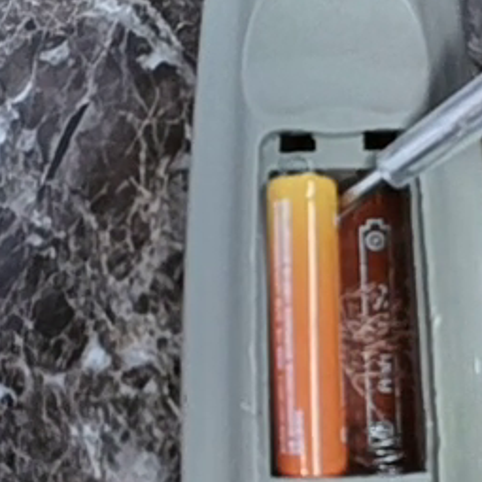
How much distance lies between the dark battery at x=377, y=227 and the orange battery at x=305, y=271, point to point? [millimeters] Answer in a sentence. The distance of the dark battery at x=377, y=227 from the orange battery at x=305, y=271 is about 14 millimeters.
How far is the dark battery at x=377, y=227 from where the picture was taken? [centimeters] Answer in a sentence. The dark battery at x=377, y=227 is at a depth of 9.9 centimeters.
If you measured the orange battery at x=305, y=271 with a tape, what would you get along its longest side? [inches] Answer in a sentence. The length of the orange battery at x=305, y=271 is about 1.7 inches.
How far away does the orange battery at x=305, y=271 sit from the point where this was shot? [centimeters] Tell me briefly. The orange battery at x=305, y=271 sits 9.1 centimeters from the camera.
